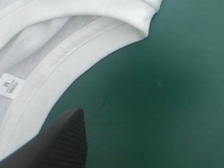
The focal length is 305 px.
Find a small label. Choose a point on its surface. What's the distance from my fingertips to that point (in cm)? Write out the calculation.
Where the fingertips would meet: at (161, 130), depth ≈ 12.2 cm
Small label: at (9, 85), depth ≈ 22.3 cm
Forward = object depth - fingertip depth = 22.3 - 12.2 = 10.1 cm
Right of the fingertips ≈ -10.8 cm
Down from the fingertips ≈ -0.6 cm
Total distance = sqrt(forward^2 + right^2 + down^2) = sqrt(10.1^2 + (-10.8)^2 + (-0.6)^2) = 14.8 cm
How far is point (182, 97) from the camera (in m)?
0.23
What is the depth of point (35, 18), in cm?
22.1
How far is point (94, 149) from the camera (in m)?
0.23
